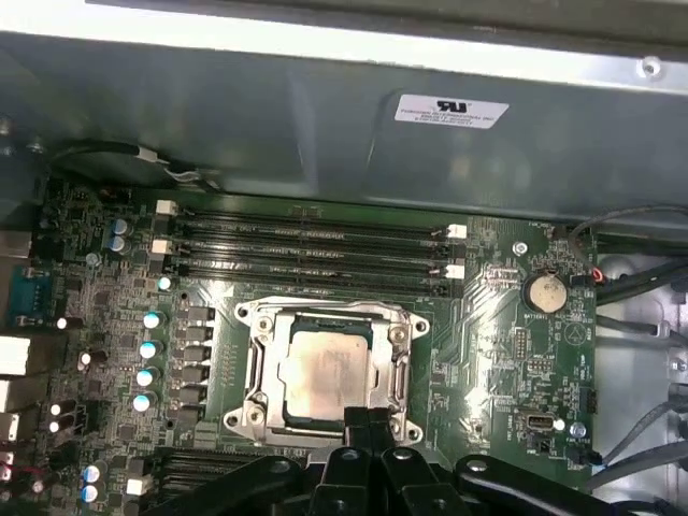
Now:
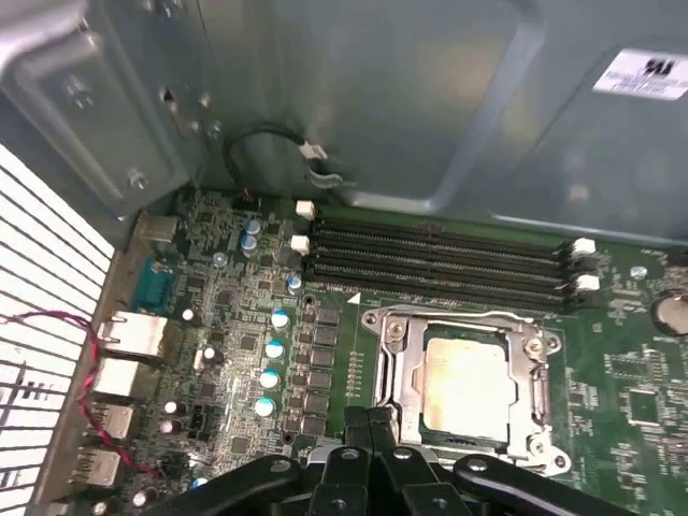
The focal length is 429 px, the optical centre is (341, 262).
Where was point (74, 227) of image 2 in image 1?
out of view
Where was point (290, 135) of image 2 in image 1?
[118, 149]
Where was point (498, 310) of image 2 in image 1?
[368, 298]
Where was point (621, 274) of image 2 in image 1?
[502, 251]
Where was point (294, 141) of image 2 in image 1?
[125, 153]
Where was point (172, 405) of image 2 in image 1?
[56, 407]
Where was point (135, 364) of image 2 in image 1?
[7, 383]
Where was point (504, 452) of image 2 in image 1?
hidden
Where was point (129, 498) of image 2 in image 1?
[33, 483]
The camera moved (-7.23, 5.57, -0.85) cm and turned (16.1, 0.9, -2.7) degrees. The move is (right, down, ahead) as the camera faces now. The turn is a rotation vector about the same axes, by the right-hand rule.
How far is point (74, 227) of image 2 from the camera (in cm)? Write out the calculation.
Match in image 1: out of view, so can't triangulate
Depth by eye: about 15.4 cm
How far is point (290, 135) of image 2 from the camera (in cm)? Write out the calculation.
Match in image 1: (118, 149)
Lens distortion: small
With the camera's turn undone = (118, 149) rotated by (-16.1, -0.9, 2.7) degrees = (120, 261)
Shift in x = 120 - 290 = -170 px
Pixels from centre = 120 - 341 = -221 px
Depth = (focal length * move right - pixels from centre * move ahead) / shift = (429 * (-7.23) - (-221) * (-0.85)) / (-170) = (-3101.67 - 187.85) / (-170) = -3289.52 / (-170) = 19.4 cm
